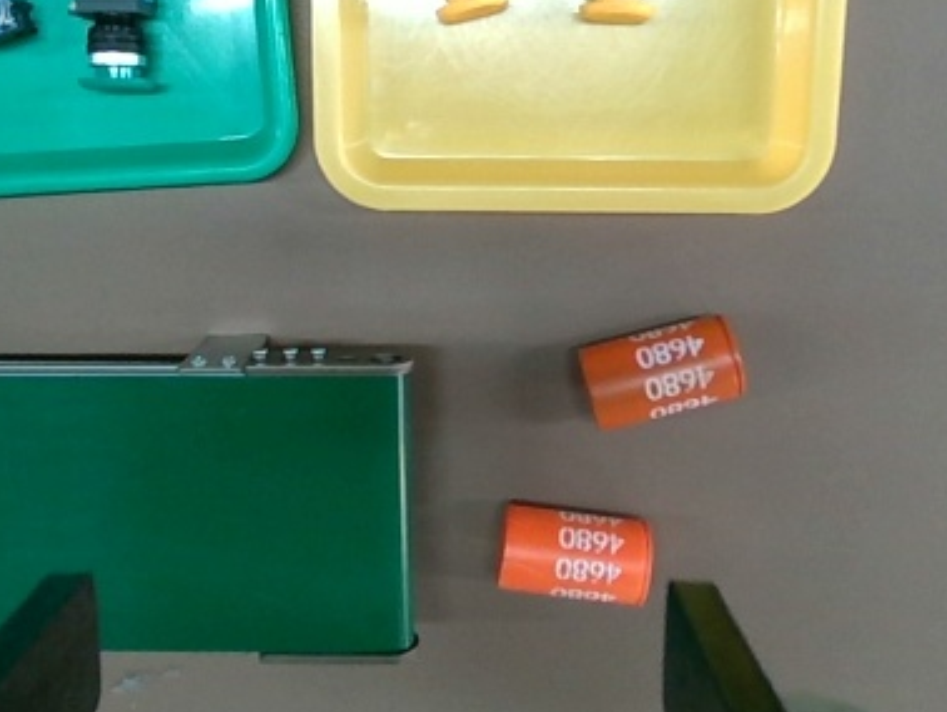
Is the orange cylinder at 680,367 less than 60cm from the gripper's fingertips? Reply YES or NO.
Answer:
YES
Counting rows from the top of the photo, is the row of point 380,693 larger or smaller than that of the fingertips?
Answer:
larger
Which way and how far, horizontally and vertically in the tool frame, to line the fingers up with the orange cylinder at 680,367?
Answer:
13.1cm right, 3.9cm down
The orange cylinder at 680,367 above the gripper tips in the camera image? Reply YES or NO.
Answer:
YES
